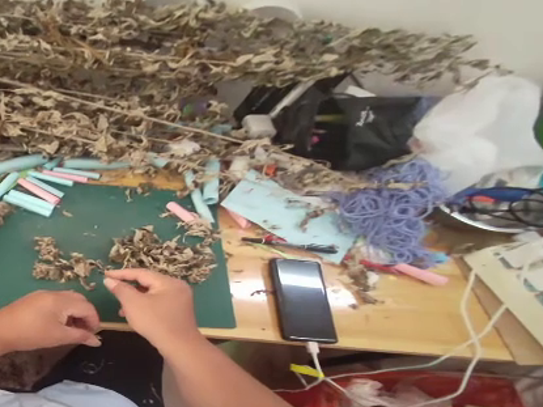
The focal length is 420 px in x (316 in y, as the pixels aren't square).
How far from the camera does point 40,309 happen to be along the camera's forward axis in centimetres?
38.5

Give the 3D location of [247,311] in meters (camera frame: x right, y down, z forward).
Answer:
(-0.011, 0.187, 0.633)

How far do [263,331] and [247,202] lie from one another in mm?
264

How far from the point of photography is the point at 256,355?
1391mm

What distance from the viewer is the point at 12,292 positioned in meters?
0.453

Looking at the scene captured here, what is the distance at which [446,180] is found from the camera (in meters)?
0.847

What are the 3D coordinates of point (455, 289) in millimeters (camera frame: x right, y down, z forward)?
(262, 187, 876)

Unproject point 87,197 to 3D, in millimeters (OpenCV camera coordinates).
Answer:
(-236, -32, 625)

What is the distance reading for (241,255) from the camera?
27.58 inches

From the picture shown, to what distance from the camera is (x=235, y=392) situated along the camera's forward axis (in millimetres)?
419

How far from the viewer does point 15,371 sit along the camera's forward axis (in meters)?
0.928

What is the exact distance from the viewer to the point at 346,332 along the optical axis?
27.25 inches

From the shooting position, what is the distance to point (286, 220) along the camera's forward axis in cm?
76.7
